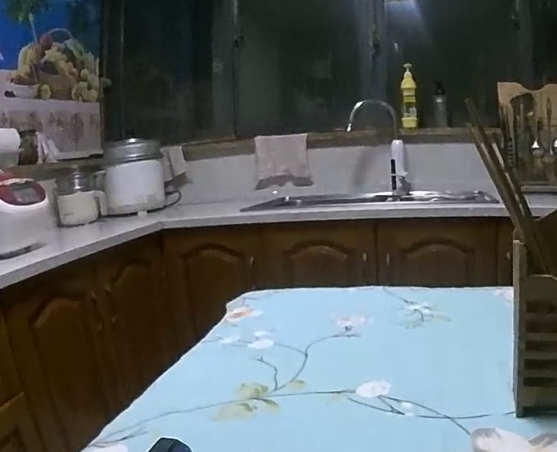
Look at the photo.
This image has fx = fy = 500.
- shallower of the spot at (489, 62) and the spot at (474, 419): The spot at (474, 419)
- the spot at (219, 75) distance from lens: 226.4 cm
- the spot at (337, 51) depth value: 209.2 cm
- camera-to-spot at (376, 397) distance: 39.8 cm
